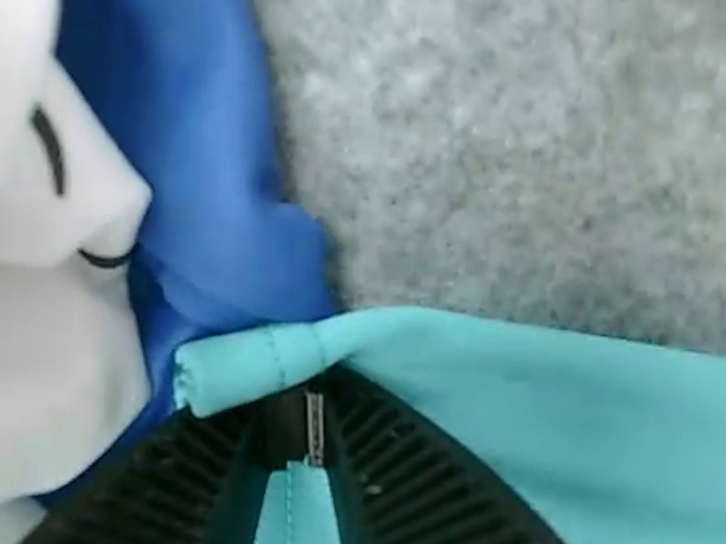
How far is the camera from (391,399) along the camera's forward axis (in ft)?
0.361

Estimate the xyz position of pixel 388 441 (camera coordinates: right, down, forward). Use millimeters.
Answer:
(4, 23, 102)

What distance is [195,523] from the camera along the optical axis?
0.291ft

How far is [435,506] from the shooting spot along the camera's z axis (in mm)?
92

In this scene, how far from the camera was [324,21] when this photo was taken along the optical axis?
0.095m

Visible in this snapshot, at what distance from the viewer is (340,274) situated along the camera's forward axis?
0.356 feet

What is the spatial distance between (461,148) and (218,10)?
0.037m

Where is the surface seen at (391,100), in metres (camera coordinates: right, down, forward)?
(0.004, -0.023, 0.099)

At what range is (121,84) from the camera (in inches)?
3.66

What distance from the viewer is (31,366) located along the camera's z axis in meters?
0.094

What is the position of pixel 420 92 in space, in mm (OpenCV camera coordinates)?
(8, -24, 99)

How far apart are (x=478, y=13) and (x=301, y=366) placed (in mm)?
55

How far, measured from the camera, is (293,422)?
0.116m

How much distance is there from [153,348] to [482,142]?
56 mm

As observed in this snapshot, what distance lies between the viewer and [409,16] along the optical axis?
9.5cm
